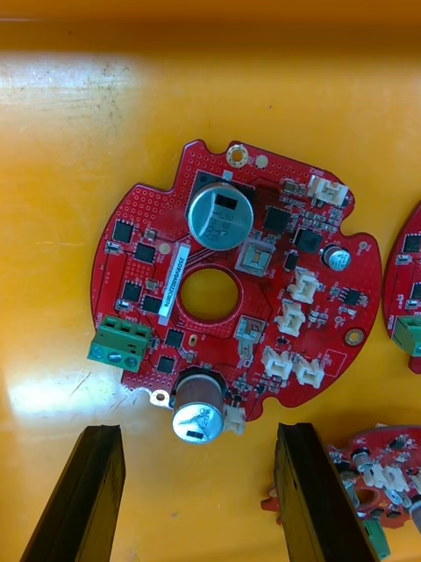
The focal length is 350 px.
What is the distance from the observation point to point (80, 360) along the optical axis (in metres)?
0.120

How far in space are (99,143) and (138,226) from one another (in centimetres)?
2.5

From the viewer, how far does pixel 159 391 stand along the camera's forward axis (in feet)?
0.398

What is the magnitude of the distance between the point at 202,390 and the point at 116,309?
0.123 ft

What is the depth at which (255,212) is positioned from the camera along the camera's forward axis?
100mm

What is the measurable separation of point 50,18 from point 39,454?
0.476 feet

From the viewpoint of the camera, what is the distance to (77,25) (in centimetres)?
8.4

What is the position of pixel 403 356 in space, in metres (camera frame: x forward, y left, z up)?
(0.140, -0.083, -0.034)

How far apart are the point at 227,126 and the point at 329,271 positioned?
5.2cm

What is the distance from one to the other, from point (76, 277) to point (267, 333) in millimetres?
63

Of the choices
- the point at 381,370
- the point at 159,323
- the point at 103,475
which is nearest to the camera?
the point at 103,475

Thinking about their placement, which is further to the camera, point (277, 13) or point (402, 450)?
point (402, 450)

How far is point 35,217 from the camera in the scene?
0.328 feet

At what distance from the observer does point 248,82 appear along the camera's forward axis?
0.094 metres

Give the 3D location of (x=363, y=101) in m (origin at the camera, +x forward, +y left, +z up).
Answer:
(0.100, -0.047, 0.050)

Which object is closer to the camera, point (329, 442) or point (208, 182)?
point (208, 182)

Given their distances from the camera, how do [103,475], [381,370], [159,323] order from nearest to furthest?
[103,475] < [159,323] < [381,370]

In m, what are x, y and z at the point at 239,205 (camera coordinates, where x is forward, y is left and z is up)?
(0.083, -0.009, 0.016)

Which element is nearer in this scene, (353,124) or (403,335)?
(353,124)

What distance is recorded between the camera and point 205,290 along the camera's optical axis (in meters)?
0.112

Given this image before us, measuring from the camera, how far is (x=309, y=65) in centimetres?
9.4

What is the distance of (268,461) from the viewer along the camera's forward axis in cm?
15.3

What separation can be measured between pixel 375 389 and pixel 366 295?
60 millimetres
